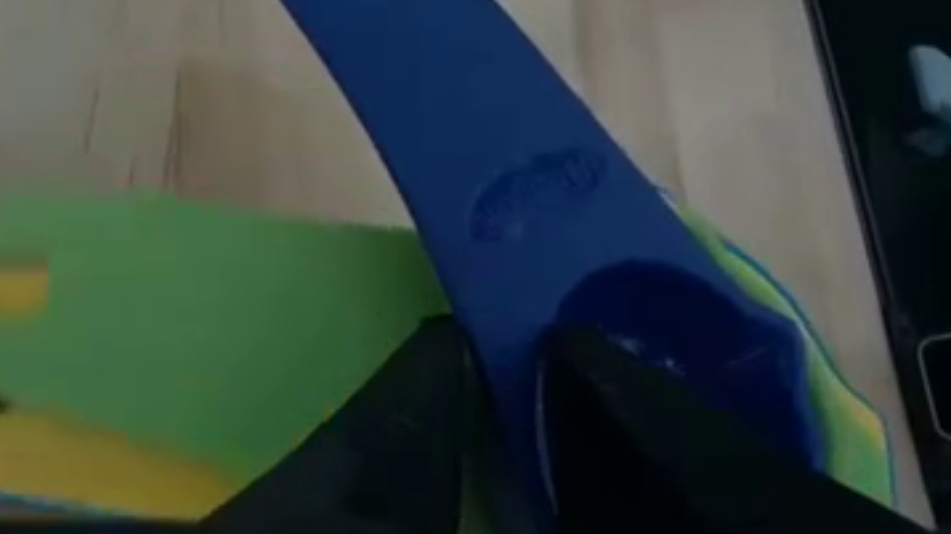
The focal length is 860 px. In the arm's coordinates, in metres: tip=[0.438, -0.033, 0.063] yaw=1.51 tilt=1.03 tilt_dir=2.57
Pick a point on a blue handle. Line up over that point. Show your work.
Blue handle: pixel (556, 237)
Spot straight below the gripper: (249, 464)
Offset right in the picture ≈ -0.002 m
Offset up in the picture ≈ 0.013 m
Picture right, in the arm's axes = (cos(yaw), sin(yaw)) = (cos(1.51), sin(1.51)) = (0.061, 0.998)
Picture up, in the arm's axes = (-sin(yaw), cos(yaw)) = (-0.998, 0.061)
Move = offset right × picture right + offset up × picture up = -0.002 × (0.061, 0.998) + 0.013 × (-0.998, 0.061) = (-0.013, -0.001) m
New position = tip + move = (0.438, -0.033) + (-0.013, -0.001) = (0.425, -0.034) m
Length of the move = √((-0.013)² + (-0.001)²) = 0.013 m
Lined up before moving (within 0.02 m)? 0.013 < 0.02, so yes
